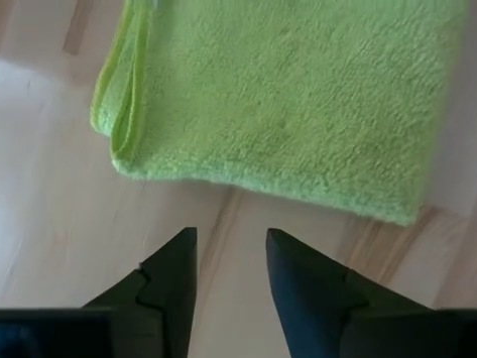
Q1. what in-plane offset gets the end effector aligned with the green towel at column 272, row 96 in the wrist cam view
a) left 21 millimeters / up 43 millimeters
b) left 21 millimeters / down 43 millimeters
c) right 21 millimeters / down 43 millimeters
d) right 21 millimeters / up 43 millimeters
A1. d

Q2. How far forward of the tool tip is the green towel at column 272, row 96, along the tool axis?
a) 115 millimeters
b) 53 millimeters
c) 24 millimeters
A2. b

